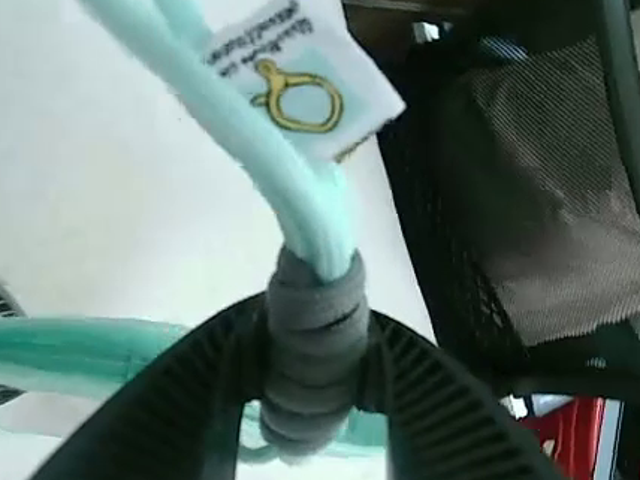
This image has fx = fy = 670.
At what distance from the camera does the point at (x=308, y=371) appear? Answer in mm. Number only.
121
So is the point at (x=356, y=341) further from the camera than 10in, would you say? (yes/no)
No
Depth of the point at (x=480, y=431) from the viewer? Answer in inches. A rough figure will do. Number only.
4
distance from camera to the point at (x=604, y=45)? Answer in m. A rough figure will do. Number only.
0.55
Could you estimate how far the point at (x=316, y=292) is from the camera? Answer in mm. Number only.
114
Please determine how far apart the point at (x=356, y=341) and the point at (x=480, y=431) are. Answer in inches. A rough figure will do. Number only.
1
